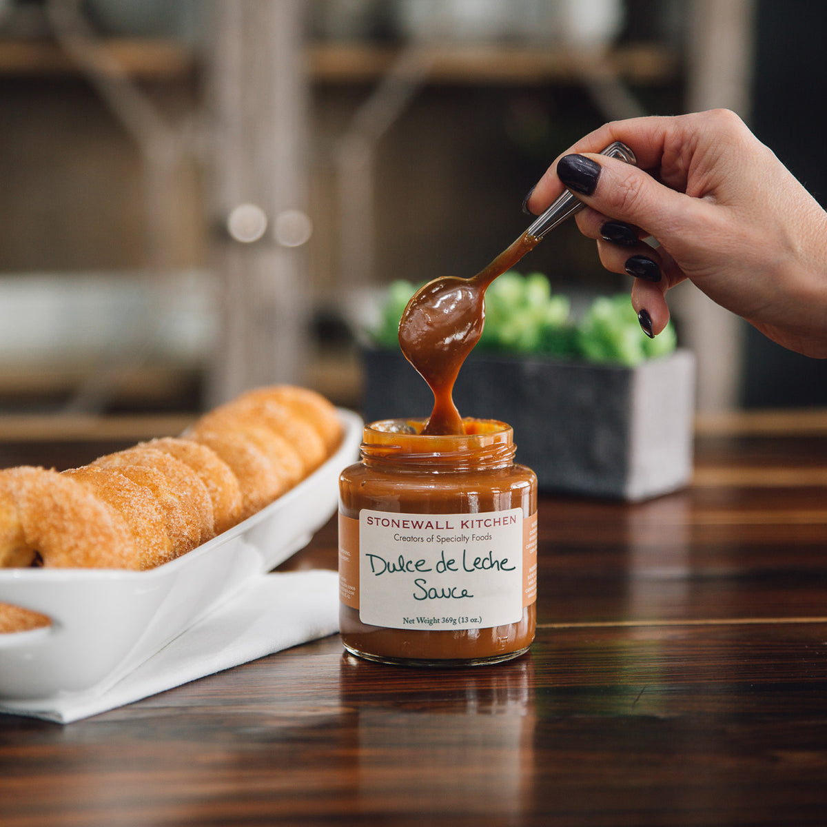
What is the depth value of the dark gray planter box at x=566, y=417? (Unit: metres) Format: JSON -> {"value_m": 0.873}
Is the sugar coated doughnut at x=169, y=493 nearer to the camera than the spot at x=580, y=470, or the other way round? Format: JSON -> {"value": "sugar coated doughnut at x=169, y=493"}
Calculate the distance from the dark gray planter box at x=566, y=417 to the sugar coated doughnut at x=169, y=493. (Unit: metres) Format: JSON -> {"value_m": 0.320}
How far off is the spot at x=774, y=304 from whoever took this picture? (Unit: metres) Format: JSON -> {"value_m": 0.641}
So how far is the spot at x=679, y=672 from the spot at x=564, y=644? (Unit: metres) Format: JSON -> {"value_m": 0.052}
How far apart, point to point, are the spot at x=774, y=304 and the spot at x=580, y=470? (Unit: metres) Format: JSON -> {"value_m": 0.254}
